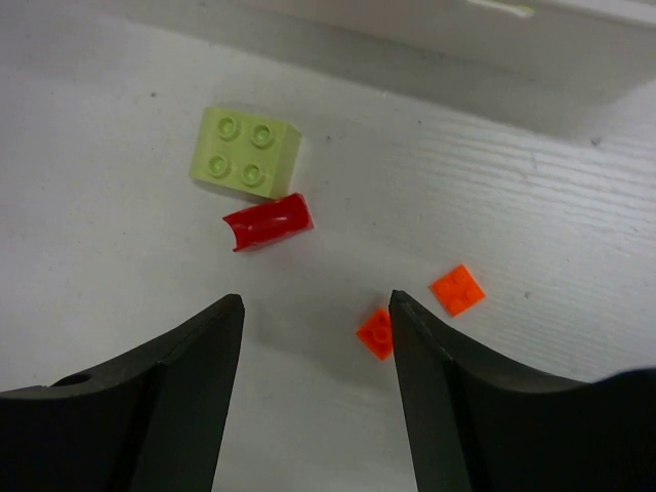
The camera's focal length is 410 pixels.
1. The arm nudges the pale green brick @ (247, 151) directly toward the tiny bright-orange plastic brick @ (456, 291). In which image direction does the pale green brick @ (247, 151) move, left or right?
right
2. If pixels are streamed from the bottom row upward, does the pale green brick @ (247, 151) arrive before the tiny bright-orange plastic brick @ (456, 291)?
no
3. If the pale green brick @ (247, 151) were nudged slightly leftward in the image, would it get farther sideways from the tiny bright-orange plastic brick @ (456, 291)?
yes
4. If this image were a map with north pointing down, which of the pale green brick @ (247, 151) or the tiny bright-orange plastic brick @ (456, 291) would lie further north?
the tiny bright-orange plastic brick
